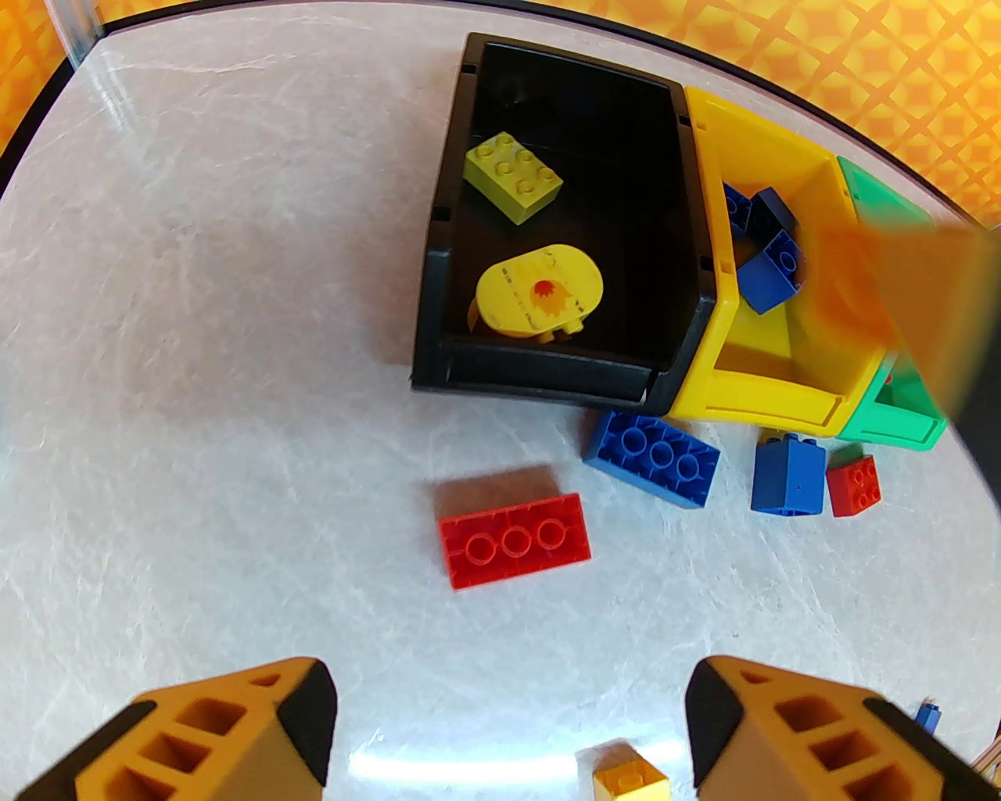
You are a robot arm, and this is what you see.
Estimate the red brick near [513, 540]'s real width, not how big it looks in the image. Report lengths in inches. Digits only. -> 1.2
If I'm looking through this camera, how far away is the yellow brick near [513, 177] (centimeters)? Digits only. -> 26.0
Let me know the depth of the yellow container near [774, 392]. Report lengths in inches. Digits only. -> 9.5
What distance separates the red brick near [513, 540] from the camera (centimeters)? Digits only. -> 22.9
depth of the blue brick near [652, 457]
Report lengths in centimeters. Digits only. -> 25.5
